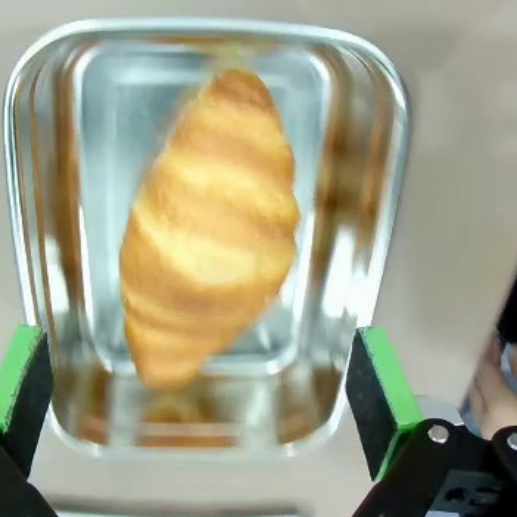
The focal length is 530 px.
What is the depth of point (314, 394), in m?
0.23
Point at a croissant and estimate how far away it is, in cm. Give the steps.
Location: (209, 229)
Edges: (135, 199), (288, 272)
Size in the image = sqrt((288 - 135)^2 + (272 - 199)^2) = 170 px
Physical size ≈ 6.3 cm
Depth = focal length * physical size / size in the image = 530 * 6.3 / 170 = 19.6 cm
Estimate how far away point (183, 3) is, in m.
0.20
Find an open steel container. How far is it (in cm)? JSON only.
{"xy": [44, 267], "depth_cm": 19.2}
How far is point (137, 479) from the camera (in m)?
0.30
